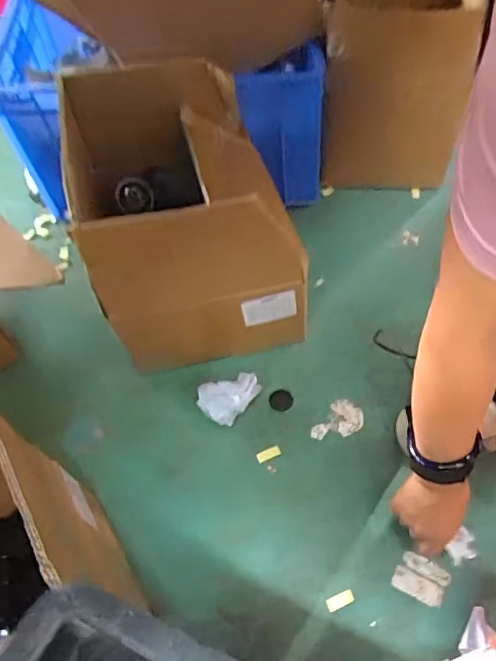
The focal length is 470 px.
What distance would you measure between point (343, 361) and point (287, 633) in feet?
1.463

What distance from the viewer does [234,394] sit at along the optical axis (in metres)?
0.714

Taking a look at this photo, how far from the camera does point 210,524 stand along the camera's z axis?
630mm

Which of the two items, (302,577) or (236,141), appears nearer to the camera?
(302,577)

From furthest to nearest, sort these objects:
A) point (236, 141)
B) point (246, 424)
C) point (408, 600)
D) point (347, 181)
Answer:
1. point (347, 181)
2. point (236, 141)
3. point (246, 424)
4. point (408, 600)

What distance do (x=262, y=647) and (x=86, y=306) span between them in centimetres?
60.5

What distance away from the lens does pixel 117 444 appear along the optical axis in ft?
2.508

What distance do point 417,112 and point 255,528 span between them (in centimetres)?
79.1

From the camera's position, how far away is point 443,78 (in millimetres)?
892

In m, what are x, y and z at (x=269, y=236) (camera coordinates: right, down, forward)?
(0.032, -0.115, 0.666)

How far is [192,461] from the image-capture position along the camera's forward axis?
719 millimetres

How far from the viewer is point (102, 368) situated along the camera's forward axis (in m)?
0.840

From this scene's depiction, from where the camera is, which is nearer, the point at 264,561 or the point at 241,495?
the point at 264,561

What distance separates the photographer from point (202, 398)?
724mm

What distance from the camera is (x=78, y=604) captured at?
202 millimetres

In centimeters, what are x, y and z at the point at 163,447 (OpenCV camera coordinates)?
(-13.1, 18.9, 75.6)

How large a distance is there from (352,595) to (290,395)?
32.4 centimetres

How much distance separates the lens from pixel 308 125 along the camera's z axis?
0.953 m

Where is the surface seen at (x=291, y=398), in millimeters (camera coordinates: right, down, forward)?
(71, 112, 756)

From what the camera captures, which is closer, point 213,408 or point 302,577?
point 302,577

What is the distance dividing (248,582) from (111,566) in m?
0.170

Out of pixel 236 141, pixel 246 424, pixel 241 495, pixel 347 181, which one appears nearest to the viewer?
pixel 241 495

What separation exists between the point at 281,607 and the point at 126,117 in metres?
0.763
